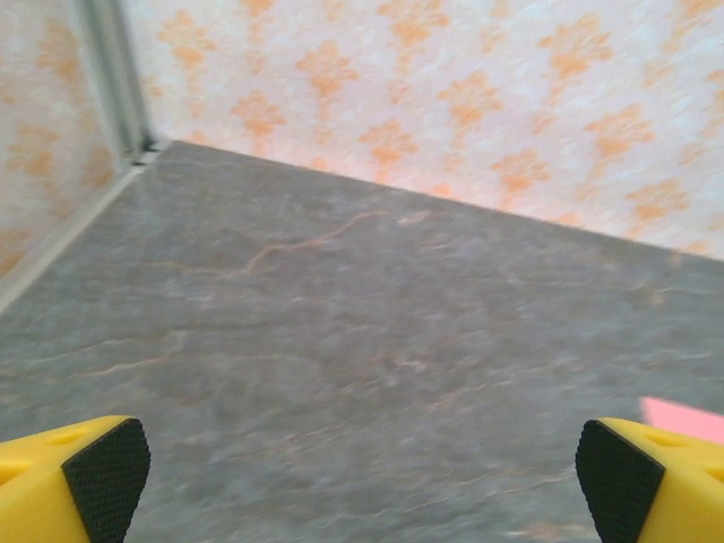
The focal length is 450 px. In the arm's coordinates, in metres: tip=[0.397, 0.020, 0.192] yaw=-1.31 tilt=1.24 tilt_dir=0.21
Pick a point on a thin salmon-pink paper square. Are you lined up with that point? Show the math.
Thin salmon-pink paper square: pixel (668, 415)
Going straight down, the gripper lands: below the image
Offset right in the image ≈ 0.252 m
Offset up in the image ≈ 0.116 m
Image right, in the arm's axes = (cos(yaw), sin(yaw)) = (cos(-1.31), sin(-1.31)) = (0.258, -0.966)
Image up, in the arm's axes = (-sin(yaw), cos(yaw)) = (0.966, 0.258)
Move = offset right * image right + offset up * image up = 0.252 * (0.258, -0.966) + 0.116 * (0.966, 0.258) = (0.177, -0.214) m
New position = tip + move = (0.397, 0.020) + (0.177, -0.214) = (0.574, -0.194) m
Distance to move = sqrt(0.177^2 + (-0.214)^2) = 0.278 m
Lined up (within 0.02 m)? 0.278 >= 0.02, so no
